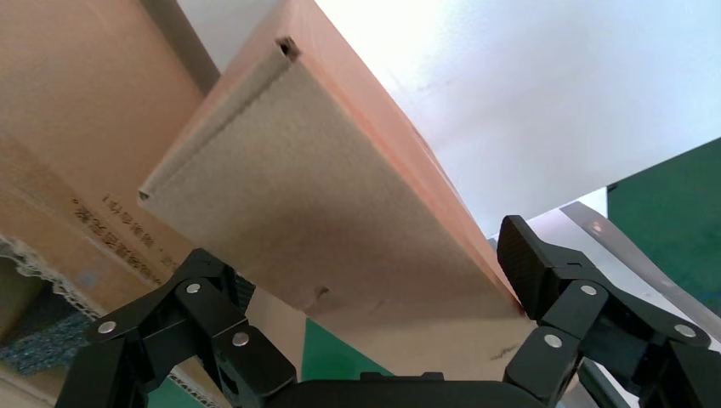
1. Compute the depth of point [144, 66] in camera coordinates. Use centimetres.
22.6 centimetres
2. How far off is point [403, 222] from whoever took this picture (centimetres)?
10.1 centimetres
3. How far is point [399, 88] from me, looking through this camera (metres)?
0.297 metres
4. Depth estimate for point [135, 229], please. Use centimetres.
17.0 centimetres
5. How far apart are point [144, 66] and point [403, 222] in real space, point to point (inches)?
8.3 inches
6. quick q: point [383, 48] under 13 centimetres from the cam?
no
